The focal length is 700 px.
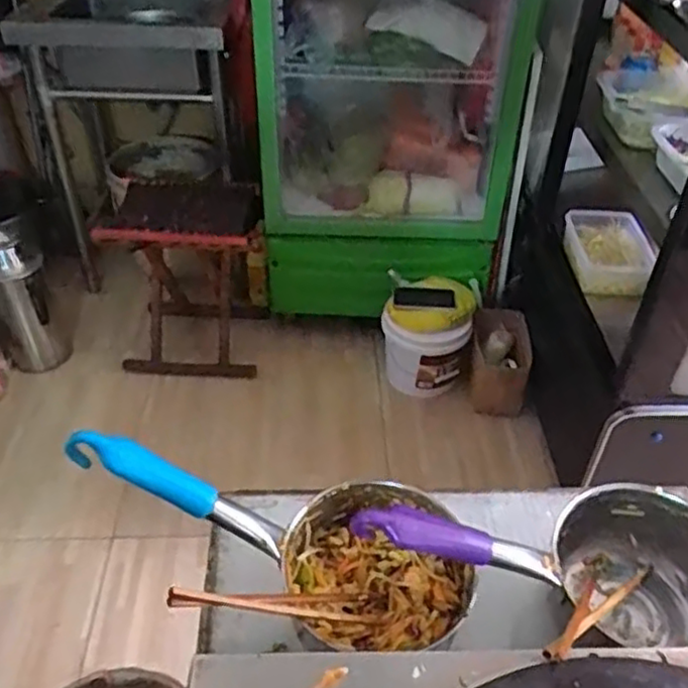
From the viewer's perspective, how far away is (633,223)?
5.019ft

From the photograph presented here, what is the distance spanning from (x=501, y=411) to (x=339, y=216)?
0.639 metres

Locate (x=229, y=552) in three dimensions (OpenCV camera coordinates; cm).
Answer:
(-11.1, 20.1, 67.9)

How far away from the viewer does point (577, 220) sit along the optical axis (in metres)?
1.518

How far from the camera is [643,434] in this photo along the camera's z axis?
1200 mm

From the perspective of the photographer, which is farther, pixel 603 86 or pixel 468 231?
pixel 468 231

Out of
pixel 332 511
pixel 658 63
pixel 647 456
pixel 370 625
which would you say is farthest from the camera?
pixel 658 63

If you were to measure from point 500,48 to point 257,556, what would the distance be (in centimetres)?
133.1

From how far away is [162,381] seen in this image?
1793 millimetres

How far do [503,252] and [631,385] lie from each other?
2.272 feet

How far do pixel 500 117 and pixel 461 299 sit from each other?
434 mm

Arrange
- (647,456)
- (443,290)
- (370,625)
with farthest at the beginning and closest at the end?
(443,290) > (647,456) > (370,625)

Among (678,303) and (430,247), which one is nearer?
(678,303)

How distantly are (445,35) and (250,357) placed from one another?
0.904 meters

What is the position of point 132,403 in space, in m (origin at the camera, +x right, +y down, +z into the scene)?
(-0.534, 0.149, 1.779)

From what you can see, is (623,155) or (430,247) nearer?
(623,155)

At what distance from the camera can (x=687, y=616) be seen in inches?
25.30

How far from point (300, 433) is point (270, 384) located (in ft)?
0.482

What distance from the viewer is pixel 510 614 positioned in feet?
2.365

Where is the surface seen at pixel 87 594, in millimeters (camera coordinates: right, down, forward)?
(-503, 491, 1379)

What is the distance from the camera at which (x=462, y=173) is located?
1983mm

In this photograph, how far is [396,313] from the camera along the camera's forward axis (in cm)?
172.7

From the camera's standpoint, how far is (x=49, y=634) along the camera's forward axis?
4.400 feet
